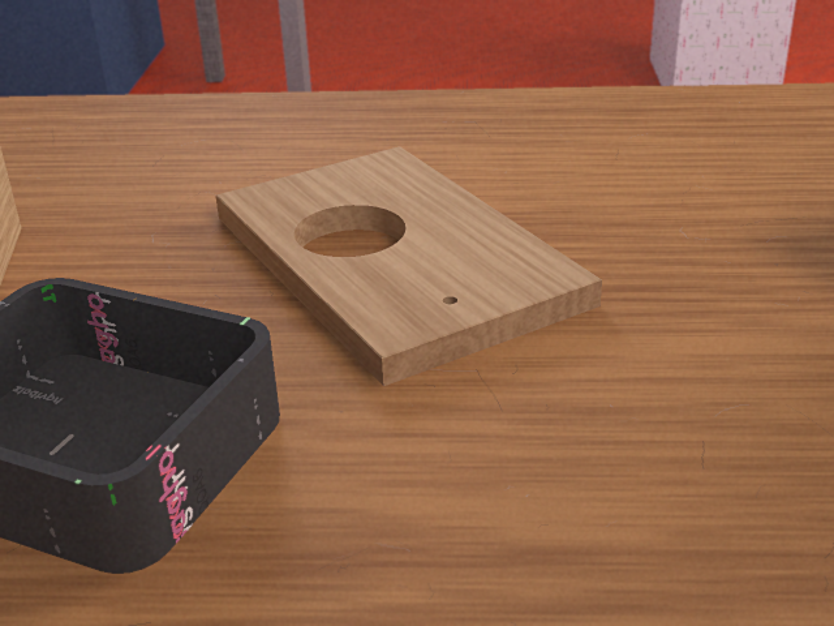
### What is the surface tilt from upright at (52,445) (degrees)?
90

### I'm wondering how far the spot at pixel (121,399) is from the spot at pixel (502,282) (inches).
6

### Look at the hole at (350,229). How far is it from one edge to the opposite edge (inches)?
2

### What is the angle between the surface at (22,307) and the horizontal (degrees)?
90

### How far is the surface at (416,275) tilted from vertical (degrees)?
90

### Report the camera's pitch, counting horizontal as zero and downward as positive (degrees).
32

